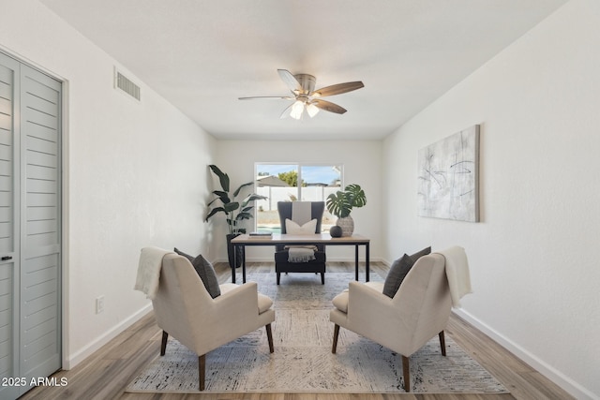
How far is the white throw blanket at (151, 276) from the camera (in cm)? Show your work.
Edges: (167, 249), (147, 298)
Real size: about 31.9 cm
Apparent size = sqrt((167 - 147)^2 + (298 - 249)^2) = 53 px
Focal length: about 300 px
Depth = focal length * real size / apparent size = 300 * 31.9 / 53 = 180.6 cm
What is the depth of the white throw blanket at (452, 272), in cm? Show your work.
Edges: (439, 250), (457, 306)
Real size: about 36.4 cm
Apparent size = sqrt((457 - 439)^2 + (306 - 250)^2) = 59 px
Depth = focal length * real size / apparent size = 300 * 36.4 / 59 = 185.1 cm
